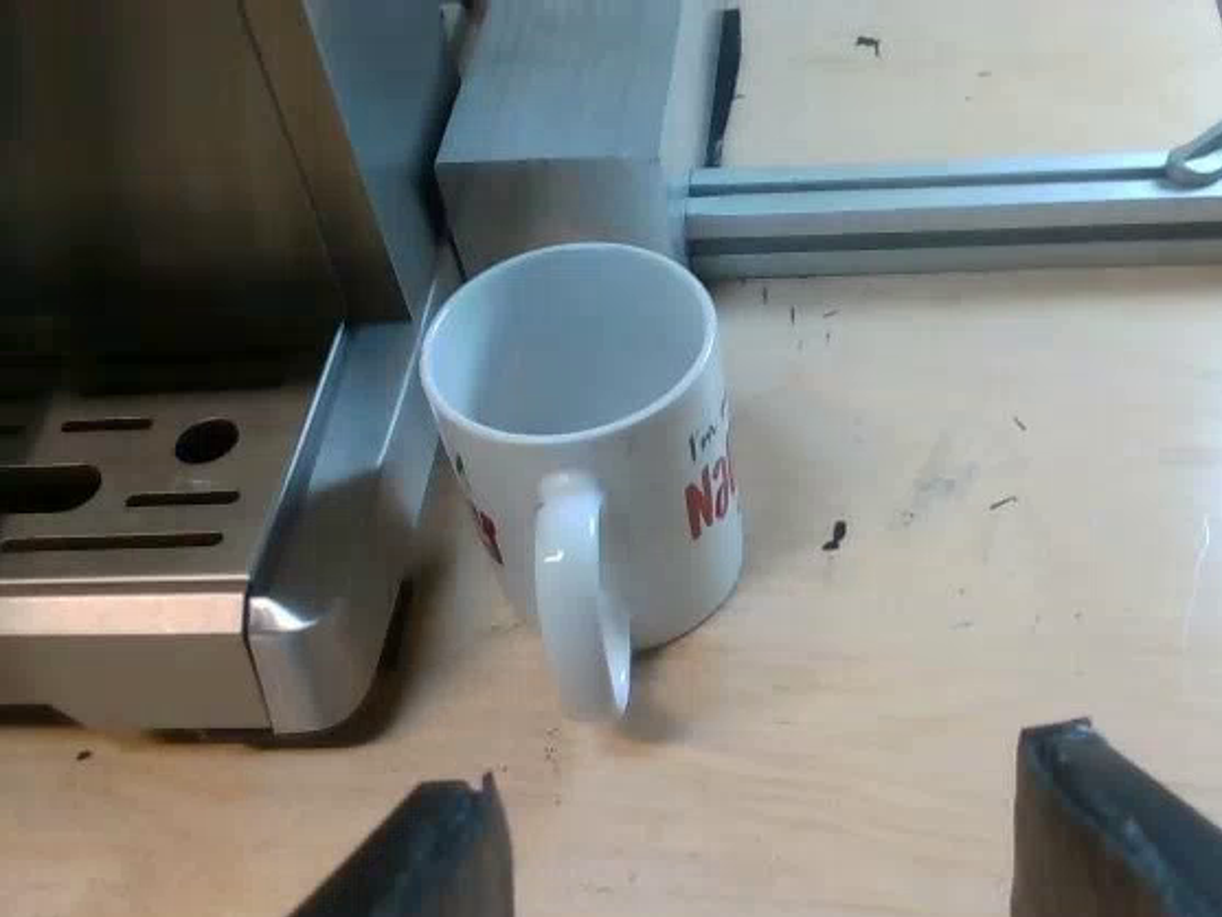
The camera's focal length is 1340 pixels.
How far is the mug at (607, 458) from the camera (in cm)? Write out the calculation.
Real span ≈ 12.1 cm
Endpoints: (535, 250), (670, 640)
Span in the image = √((670 − 535)² + (640 − 250)²) = 413 px
Depth = focal length × real span ÷ span in the image = 1340 × 12.1 ÷ 413 = 39.3 cm
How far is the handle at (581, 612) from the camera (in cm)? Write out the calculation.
Real span ≈ 6.7 cm
Endpoints: (554, 474), (603, 719)
Span in the image = √((603 − 554)² + (719 − 474)²) = 250 px
Depth = focal length × real span ÷ span in the image = 1340 × 6.7 ÷ 250 = 35.9 cm
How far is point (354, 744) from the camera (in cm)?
39.8
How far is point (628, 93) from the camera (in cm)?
46.2
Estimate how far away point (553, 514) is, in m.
0.338
